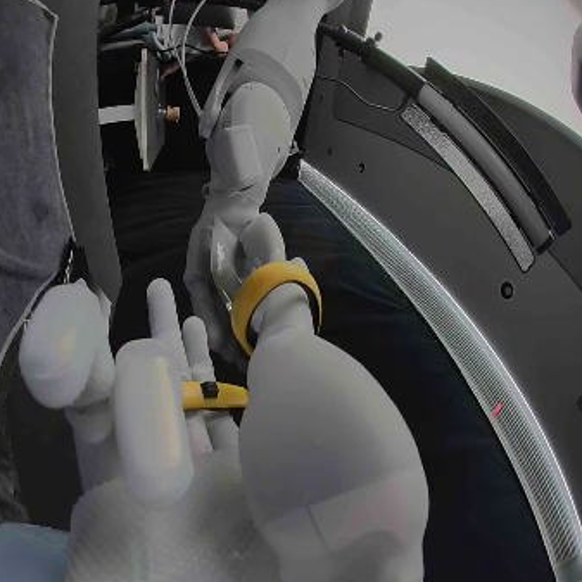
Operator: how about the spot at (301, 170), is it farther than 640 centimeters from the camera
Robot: No
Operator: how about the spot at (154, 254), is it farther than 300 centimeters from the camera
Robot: No
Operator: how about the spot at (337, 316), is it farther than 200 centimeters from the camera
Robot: No
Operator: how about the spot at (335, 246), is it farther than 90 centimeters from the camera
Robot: Yes
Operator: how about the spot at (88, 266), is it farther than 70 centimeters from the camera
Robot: No
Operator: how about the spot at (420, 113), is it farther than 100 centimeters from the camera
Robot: No
